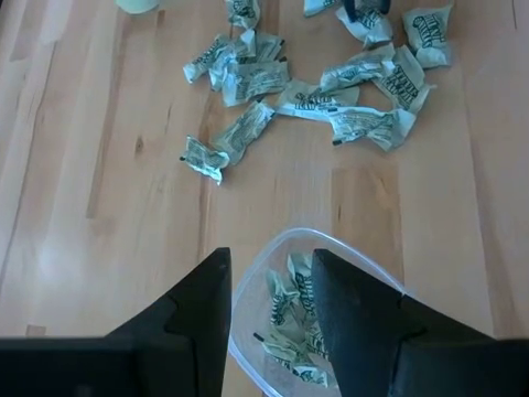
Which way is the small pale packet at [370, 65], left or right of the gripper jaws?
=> right
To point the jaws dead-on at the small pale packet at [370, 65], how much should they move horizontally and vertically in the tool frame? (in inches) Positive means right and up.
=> [+3.2, +2.4]
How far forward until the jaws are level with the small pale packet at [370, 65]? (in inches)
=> 6.8
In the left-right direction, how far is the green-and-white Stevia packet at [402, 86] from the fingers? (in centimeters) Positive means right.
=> +10.2
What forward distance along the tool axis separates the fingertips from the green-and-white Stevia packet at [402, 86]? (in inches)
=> 6.4
